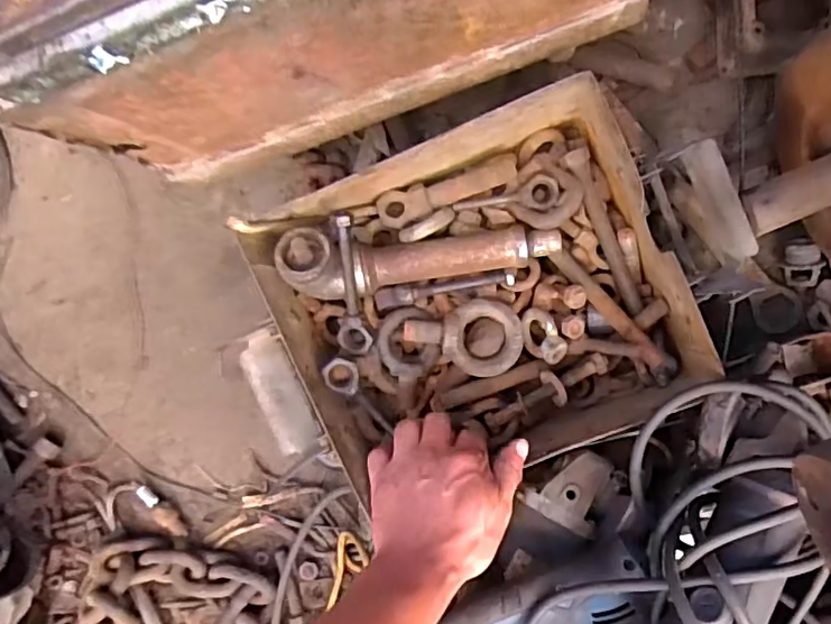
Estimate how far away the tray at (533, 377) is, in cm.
53.5
